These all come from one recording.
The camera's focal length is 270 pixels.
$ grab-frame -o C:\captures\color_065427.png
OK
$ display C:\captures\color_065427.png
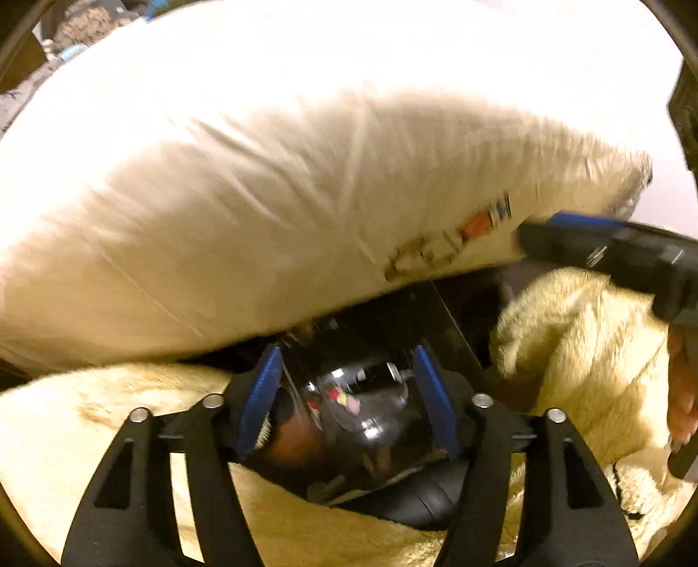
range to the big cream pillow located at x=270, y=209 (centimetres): 11.3
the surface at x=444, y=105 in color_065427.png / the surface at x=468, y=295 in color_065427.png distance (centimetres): 43.8
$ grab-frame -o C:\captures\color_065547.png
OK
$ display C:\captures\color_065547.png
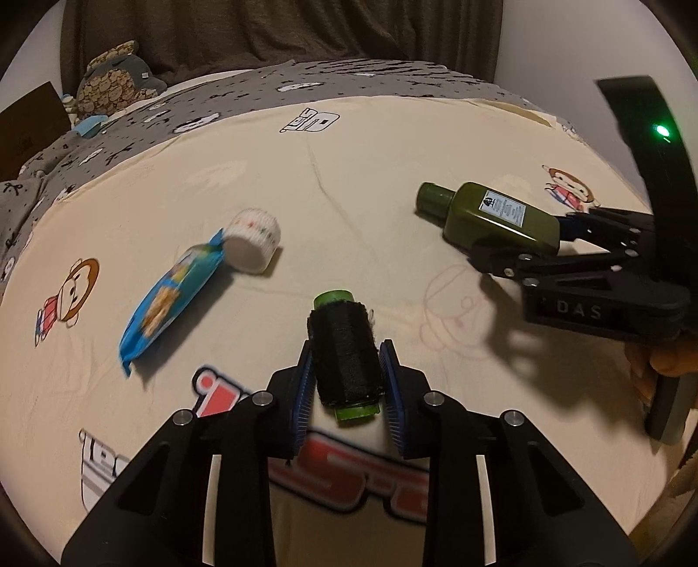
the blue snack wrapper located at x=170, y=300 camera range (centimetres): 11.4
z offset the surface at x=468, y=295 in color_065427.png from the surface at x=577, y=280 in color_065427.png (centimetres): 21.3
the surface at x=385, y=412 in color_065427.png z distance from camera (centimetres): 40.9
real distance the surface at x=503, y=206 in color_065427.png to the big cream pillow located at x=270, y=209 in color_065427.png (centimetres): 17.1
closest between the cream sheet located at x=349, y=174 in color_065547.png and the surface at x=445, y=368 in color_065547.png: surface at x=445, y=368 in color_065547.png
